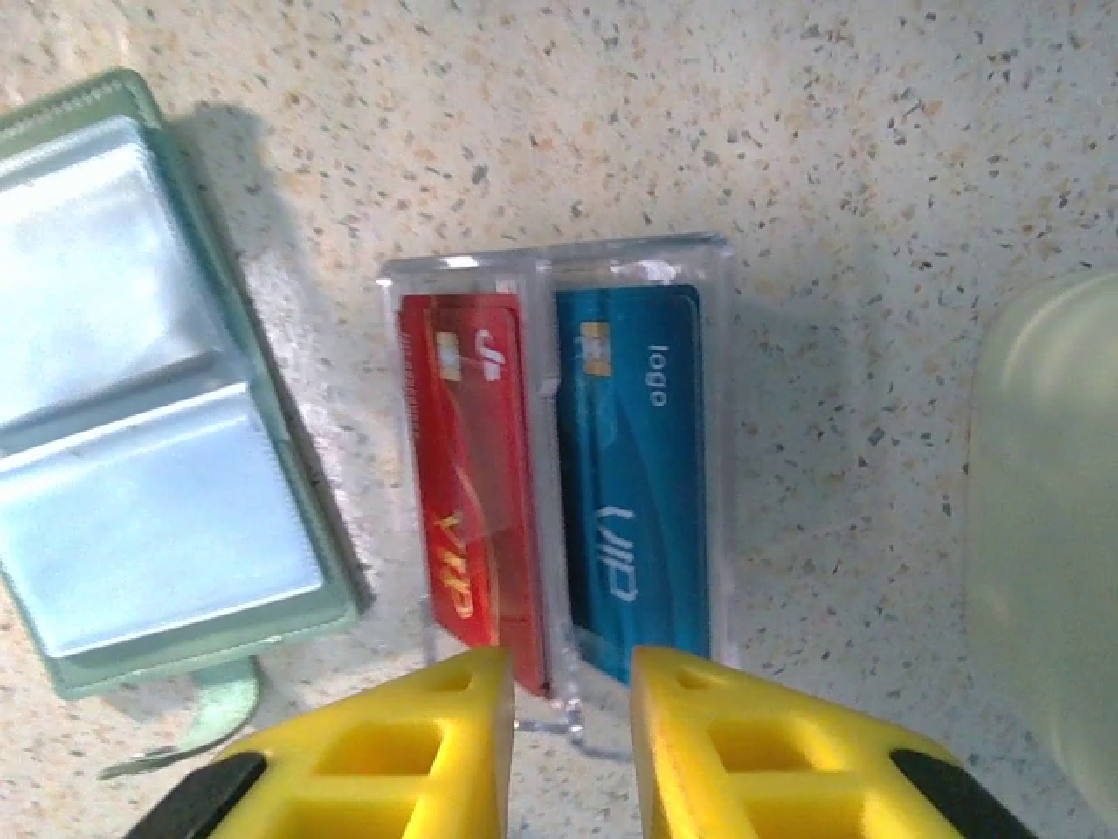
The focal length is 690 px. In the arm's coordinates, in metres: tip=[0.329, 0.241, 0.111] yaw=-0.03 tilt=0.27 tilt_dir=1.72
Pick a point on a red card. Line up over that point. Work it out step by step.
Red card: at (470, 472)
Going straight down, the gripper lands at: (582, 541)
Offset right in the image: about -0.025 m
Offset up in the image: about 0.013 m
Image right, in the arm's axes = (cos(yaw), sin(yaw)) = (cos(-0.03), sin(-0.03)) = (1.000, -0.030)
Image up, in the arm's axes = (-sin(yaw), cos(yaw)) = (0.030, 1.000)
Move = offset right * image right + offset up * image up = -0.025 * (1.000, -0.030) + 0.013 * (0.030, 1.000) = (-0.025, 0.014) m
Goal = tip + move = (0.329, 0.241) + (-0.025, 0.014) = (0.304, 0.255) m
Length of the move = sqrt((-0.025)^2 + 0.014^2) = 0.029 m
Lined up to begin with (within 0.02 m)? 0.029 >= 0.02, so no
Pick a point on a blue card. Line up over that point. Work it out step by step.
Blue card: at (638, 472)
Going straight down, the gripper lands at: (582, 541)
Offset right in the image: about 0.011 m
Offset up in the image: about 0.017 m
Image right, in the arm's axes = (cos(yaw), sin(yaw)) = (cos(-0.03), sin(-0.03)) = (1.000, -0.030)
Image up, in the arm's axes = (-sin(yaw), cos(yaw)) = (0.030, 1.000)
Move = offset right * image right + offset up * image up = 0.011 * (1.000, -0.030) + 0.017 * (0.030, 1.000) = (0.012, 0.017) m
Goal = tip + move = (0.329, 0.241) + (0.012, 0.017) = (0.341, 0.258) m
Length of the move = sqrt(0.012^2 + 0.017^2) = 0.021 m
Lined up to begin with (within 0.02 m)? 0.021 >= 0.02, so no
